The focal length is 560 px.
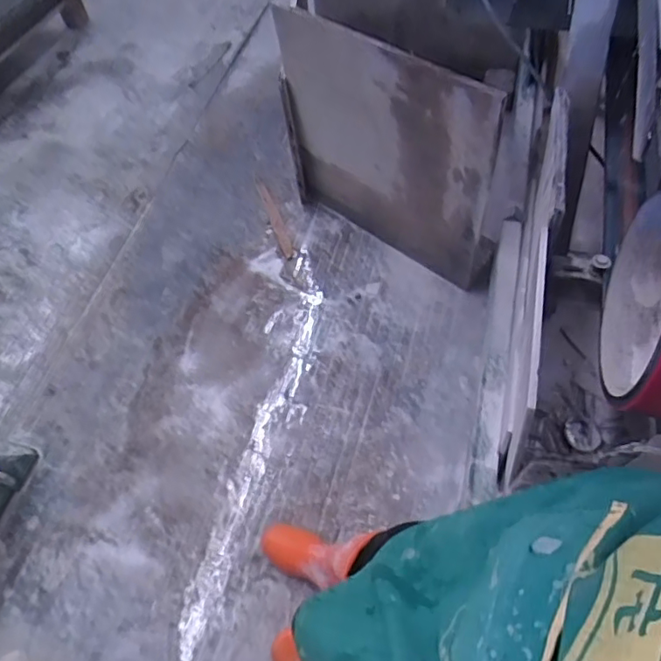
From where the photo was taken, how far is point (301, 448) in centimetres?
127.5

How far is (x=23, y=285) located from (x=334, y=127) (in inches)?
36.81

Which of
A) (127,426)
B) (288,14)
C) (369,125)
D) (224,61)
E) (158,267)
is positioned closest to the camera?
(288,14)

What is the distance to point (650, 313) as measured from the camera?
812 millimetres

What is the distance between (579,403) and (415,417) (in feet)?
1.217

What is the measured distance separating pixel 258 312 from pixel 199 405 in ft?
0.888

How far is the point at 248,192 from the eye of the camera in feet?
5.390

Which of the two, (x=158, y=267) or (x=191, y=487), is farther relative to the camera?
(x=158, y=267)

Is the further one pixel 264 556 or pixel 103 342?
pixel 103 342

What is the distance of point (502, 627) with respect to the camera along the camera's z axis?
0.407m

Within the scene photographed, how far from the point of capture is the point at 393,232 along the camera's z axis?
4.800ft

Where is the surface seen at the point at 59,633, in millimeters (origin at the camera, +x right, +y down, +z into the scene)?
(-514, 576, 1107)

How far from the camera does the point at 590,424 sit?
4.075ft

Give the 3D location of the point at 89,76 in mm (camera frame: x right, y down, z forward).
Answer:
(-807, -853, 1892)

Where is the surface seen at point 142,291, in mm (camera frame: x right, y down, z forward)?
(-496, -104, 1506)

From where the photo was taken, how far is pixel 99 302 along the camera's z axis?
1484mm

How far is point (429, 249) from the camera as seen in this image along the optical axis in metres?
1.427

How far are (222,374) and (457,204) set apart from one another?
67.8 centimetres

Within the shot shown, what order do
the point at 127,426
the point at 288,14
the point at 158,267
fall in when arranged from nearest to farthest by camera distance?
the point at 288,14 < the point at 127,426 < the point at 158,267

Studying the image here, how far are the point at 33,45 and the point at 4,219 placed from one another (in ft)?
2.170

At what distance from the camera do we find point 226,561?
115.3 centimetres

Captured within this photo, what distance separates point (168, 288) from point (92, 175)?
0.488 meters

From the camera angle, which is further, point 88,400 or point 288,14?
point 88,400
